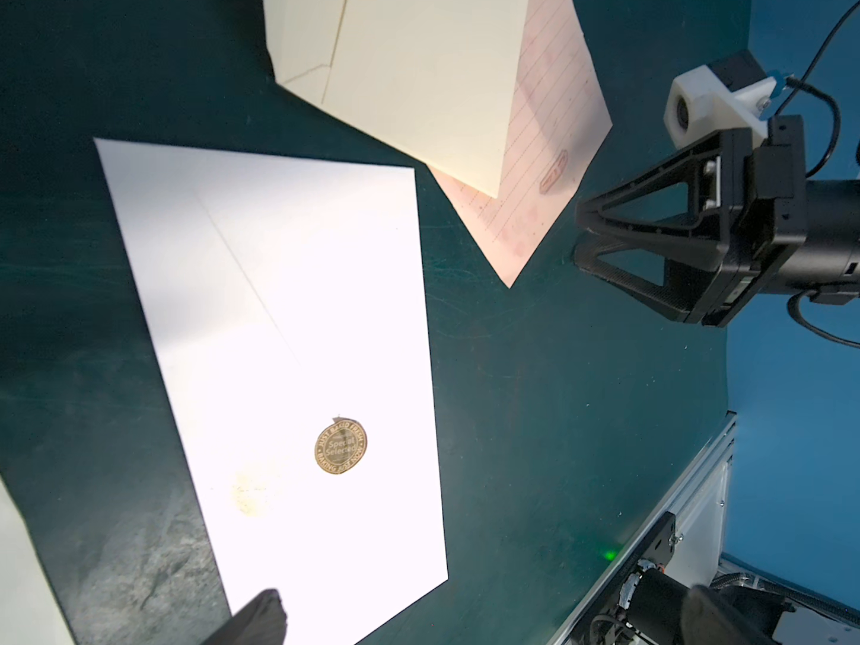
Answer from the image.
<question>Which way is the envelope at 402,57 from the fingertips, left or right, and how far, in cm?</question>
<answer>Just about 3.4 centimeters left.</answer>
<question>Compute the distance along the gripper's forward axis from the finger tips to the envelope at 402,57. Answer in cm.</question>
<answer>The envelope at 402,57: 14.3 centimeters.</answer>
<question>How far is the gold seal laterally from where the fingertips are, in cm?</question>
<answer>Probably 6.6 centimeters left.</answer>
<question>If the gripper moves 7 centimeters in the direction it points, is it still short of the gold seal, or not? (Y/N)</question>
<answer>Y</answer>
